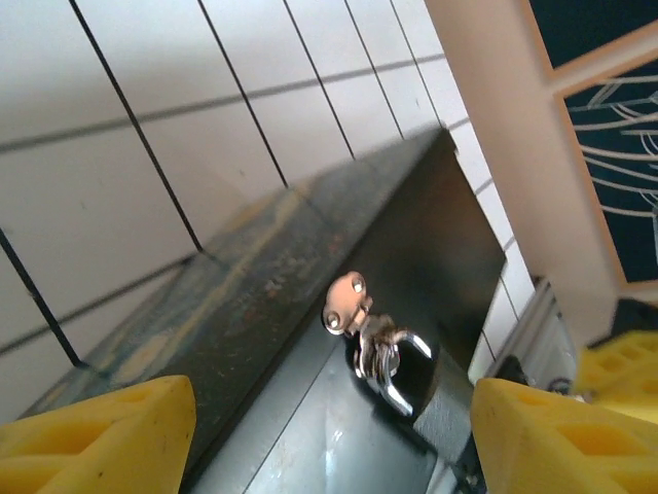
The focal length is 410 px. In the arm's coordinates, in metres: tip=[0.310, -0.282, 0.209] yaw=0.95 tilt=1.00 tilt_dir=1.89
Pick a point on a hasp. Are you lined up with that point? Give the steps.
Hasp: pixel (346, 301)
Going straight down, the gripper lands at: (273, 393)
Gap right in the image: about 0.025 m
Gap up in the image: about 0.027 m
Image right, in the arm's axes = (cos(yaw), sin(yaw)) = (cos(0.95), sin(0.95)) = (0.582, 0.813)
Image up, in the arm's axes = (-sin(yaw), cos(yaw)) = (-0.813, 0.582)
Move = gap right * image right + gap up * image up = 0.025 * (0.582, 0.813) + 0.027 * (-0.813, 0.582) = (-0.007, 0.036) m
Target = tip + move = (0.310, -0.282) + (-0.007, 0.036) = (0.303, -0.246) m
Length of the move = sqrt((-0.007)^2 + 0.036^2) = 0.037 m
Lined up (within 0.02 m)? 0.037 >= 0.02, so no
